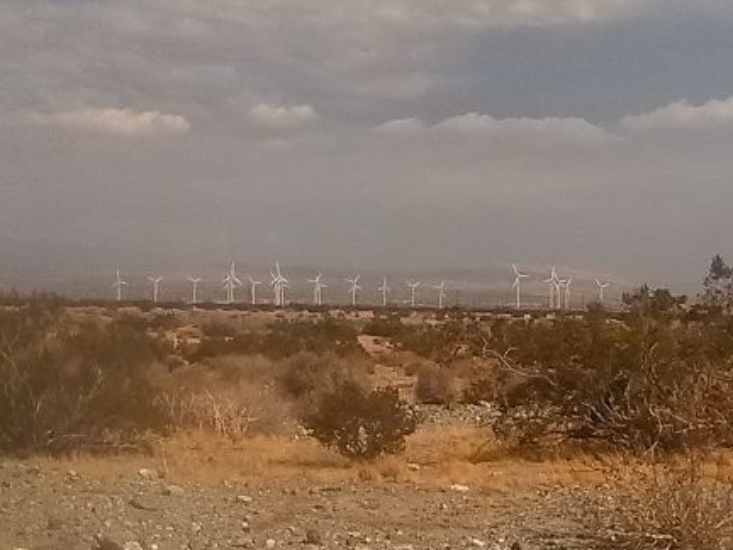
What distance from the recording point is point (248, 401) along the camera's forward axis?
26198mm

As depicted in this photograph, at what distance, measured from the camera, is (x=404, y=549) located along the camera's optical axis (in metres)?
9.79

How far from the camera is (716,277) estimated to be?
28477 mm

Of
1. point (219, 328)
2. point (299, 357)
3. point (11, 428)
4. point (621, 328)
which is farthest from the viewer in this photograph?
point (219, 328)

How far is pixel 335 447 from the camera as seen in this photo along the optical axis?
60.1 ft

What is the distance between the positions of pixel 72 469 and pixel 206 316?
5565 centimetres

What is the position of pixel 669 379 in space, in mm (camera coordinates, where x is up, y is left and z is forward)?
(-1670, -4835, 19035)

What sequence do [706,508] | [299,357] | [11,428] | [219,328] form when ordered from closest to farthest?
1. [706,508]
2. [11,428]
3. [299,357]
4. [219,328]

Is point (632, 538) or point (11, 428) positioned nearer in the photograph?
point (632, 538)

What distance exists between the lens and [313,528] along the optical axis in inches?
428

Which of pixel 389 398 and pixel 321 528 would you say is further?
pixel 389 398

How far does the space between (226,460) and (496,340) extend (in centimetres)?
752

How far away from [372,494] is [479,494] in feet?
4.24

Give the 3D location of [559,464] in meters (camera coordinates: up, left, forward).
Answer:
(-2.83, -2.87, 17.91)

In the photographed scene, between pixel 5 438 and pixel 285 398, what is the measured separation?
12.7 meters

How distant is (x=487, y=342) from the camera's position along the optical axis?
74.4 ft

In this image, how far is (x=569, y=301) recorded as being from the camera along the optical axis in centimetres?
3490

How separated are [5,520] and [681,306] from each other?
15.7 meters

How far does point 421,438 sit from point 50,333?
22.0 feet

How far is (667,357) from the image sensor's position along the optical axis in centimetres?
1966

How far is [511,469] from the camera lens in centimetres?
1716

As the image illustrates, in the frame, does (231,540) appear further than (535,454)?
No

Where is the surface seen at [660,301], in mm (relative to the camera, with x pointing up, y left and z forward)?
(-495, -5528, 22430)
